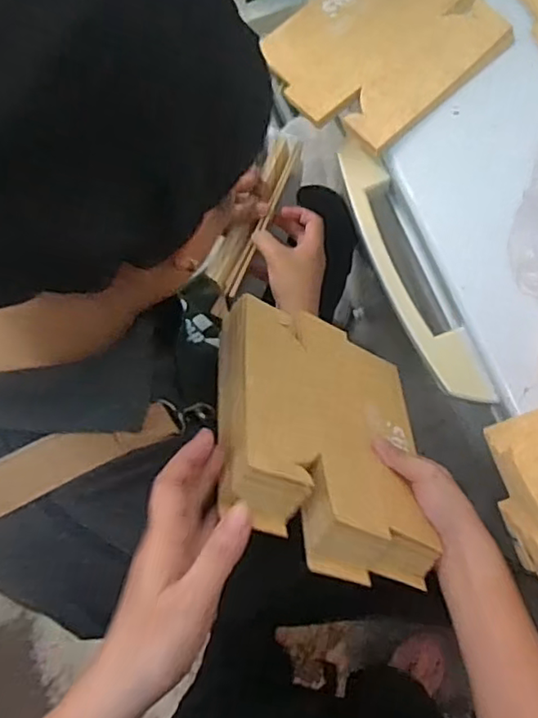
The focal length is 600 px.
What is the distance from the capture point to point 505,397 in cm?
53.1

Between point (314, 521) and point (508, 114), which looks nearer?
point (314, 521)

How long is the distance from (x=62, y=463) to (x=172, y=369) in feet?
0.365

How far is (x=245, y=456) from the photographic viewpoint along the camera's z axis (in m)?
0.400

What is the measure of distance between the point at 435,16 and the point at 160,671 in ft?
2.096

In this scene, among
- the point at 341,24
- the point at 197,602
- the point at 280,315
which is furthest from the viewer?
the point at 341,24

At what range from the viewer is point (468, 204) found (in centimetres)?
57.2

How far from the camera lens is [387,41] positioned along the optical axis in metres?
0.619

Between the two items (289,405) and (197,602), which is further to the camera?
(289,405)

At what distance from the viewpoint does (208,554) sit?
0.316m

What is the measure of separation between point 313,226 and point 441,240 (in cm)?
17.5

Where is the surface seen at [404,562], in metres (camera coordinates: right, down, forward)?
(0.101, 0.149, 0.435)

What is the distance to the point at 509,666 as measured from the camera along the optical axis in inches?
14.98

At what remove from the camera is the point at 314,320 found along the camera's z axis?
58.3cm

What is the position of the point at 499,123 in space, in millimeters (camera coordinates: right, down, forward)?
(234, -238, 580)

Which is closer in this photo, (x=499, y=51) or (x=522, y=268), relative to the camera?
(x=522, y=268)

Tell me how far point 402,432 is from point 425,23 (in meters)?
0.429

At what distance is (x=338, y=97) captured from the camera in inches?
24.01

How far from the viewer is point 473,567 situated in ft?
1.434

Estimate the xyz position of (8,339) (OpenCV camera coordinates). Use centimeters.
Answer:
(-15.0, -1.2, 38.3)

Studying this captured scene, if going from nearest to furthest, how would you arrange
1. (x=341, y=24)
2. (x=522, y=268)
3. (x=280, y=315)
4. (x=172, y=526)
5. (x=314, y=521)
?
(x=172, y=526) → (x=314, y=521) → (x=522, y=268) → (x=280, y=315) → (x=341, y=24)

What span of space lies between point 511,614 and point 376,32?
22.50 inches

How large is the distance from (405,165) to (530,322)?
20.6 cm
